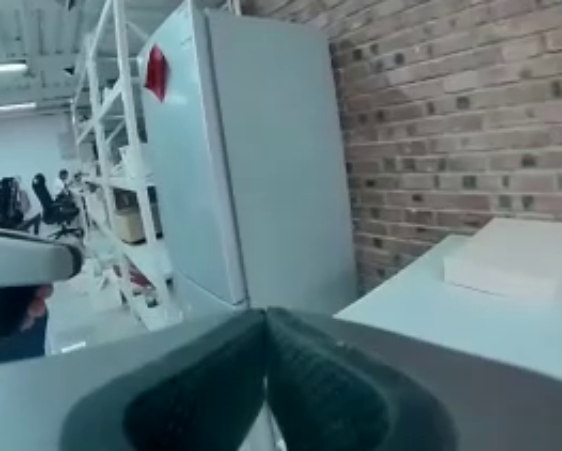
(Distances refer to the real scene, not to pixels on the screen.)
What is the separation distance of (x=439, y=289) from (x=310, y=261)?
1.469ft

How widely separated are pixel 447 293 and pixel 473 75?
57.7 centimetres

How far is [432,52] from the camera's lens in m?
0.809

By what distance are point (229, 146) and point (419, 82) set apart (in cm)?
60.3

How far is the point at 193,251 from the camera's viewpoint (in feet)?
3.318

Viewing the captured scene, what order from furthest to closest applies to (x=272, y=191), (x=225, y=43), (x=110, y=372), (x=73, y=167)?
(x=73, y=167), (x=272, y=191), (x=225, y=43), (x=110, y=372)

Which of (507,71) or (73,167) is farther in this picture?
(73,167)

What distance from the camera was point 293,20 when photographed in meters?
1.150

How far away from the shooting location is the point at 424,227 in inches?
40.46

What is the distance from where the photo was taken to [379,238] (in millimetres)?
1182

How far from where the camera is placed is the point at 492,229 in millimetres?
763

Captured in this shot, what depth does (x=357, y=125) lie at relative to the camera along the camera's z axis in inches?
43.29

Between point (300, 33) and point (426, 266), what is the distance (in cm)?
78.5

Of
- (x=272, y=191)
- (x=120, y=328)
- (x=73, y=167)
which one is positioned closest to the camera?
(x=272, y=191)

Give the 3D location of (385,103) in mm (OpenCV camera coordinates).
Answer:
(350, -389, 988)

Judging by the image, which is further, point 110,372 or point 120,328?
point 120,328

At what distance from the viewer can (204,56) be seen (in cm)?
72.2

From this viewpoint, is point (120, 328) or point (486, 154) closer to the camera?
point (486, 154)

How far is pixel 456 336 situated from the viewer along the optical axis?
526 mm

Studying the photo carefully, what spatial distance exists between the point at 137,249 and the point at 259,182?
1037 mm

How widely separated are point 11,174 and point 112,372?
509.4 cm

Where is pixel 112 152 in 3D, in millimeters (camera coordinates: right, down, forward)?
(-1109, -443, 1935)

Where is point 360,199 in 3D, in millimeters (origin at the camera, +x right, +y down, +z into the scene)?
(295, -90, 1198)
